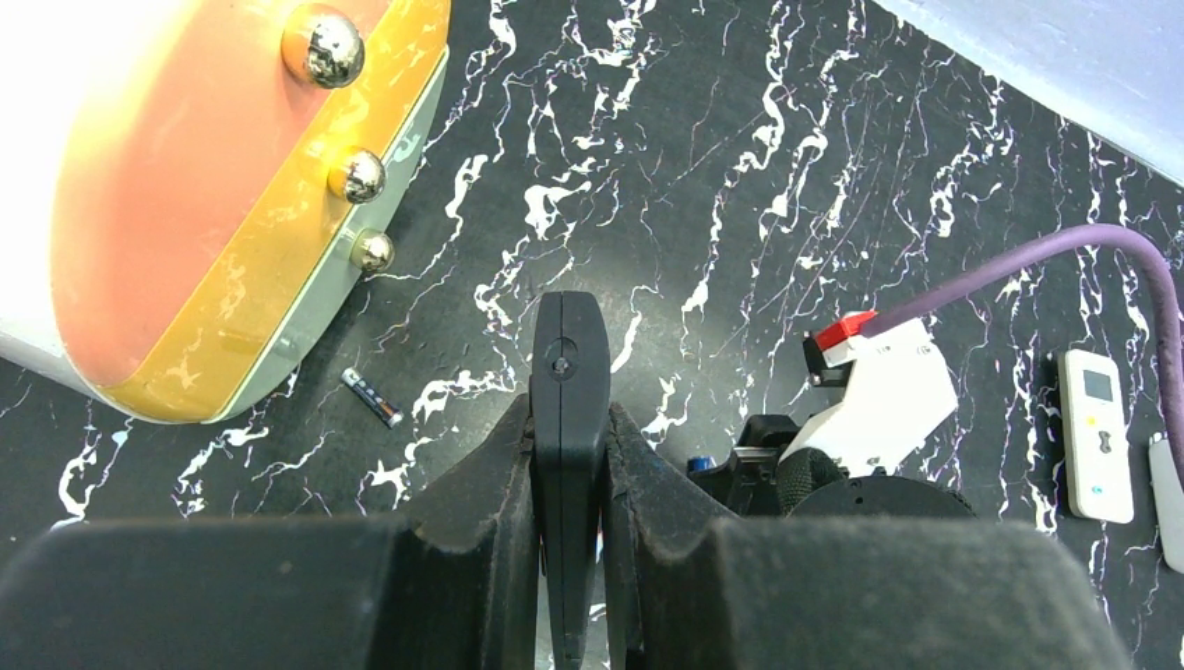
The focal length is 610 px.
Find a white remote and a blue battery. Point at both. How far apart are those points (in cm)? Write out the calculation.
White remote: pixel (1091, 391), depth ≈ 47.4 cm
Blue battery: pixel (388, 412), depth ≈ 34.8 cm
Gap across the image ≈ 51.6 cm
Depth gap = 47.4 − 34.8 = 12.6 cm
Straight-line distance = √(gap across the image² + depth gap²) = √(51.6² + 12.6²) = 53.1 cm
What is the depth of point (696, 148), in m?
0.457
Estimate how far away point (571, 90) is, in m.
0.441
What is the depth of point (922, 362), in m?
0.245
